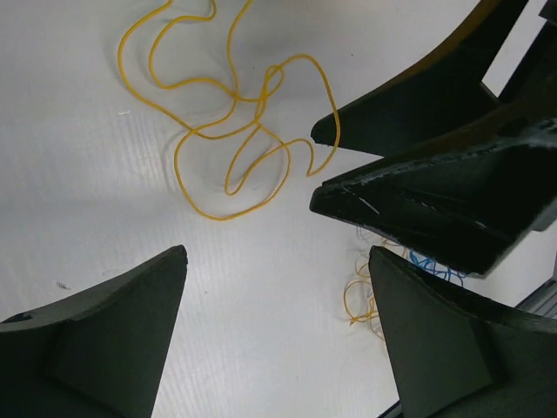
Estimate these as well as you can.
* **the spot at (258,254) observed depth:** 26.2 cm.
* **Euclidean distance the spot at (293,331) to the spot at (258,254):** 8.5 cm.
* **the spot at (293,331) z distance from camera:** 29.8 cm.
* **the spot at (126,363) z-depth:** 9.3 cm.
